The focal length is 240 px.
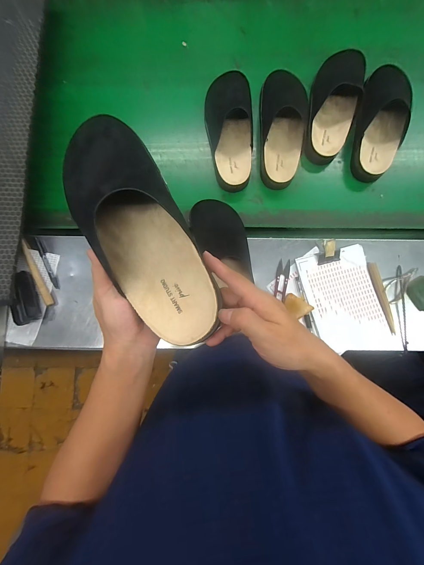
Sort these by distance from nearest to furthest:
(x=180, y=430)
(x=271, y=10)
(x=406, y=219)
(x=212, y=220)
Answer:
(x=180, y=430) < (x=212, y=220) < (x=406, y=219) < (x=271, y=10)

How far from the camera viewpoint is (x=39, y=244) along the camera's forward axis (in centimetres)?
54.1

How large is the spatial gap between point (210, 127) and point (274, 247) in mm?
321

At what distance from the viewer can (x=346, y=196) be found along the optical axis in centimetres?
59.1

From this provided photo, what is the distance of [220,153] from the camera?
0.565m

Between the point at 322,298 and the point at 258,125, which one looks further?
the point at 258,125

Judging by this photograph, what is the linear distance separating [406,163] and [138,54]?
2.351 ft

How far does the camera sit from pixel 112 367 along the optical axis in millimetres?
241

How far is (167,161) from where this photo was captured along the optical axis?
0.600 m

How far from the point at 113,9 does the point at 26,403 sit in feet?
5.175

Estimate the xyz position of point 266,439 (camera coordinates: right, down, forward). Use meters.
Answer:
(0.049, 0.141, 0.219)

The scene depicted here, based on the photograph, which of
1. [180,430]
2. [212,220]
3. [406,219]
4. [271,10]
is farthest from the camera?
[271,10]

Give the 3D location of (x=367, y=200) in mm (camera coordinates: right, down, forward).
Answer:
(374, -198, 587)

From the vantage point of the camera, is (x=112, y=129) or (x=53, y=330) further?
(x=53, y=330)

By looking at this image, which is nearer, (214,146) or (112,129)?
(112,129)

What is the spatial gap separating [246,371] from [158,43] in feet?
2.631

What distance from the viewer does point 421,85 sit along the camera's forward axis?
0.622 meters

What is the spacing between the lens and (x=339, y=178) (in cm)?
59.9

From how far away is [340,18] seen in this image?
0.649 meters

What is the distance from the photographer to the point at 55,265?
1.783 feet

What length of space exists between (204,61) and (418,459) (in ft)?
2.840

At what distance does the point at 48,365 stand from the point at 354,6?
5.862 ft

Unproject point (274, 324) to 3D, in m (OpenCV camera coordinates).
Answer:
(0.057, 0.039, 0.223)
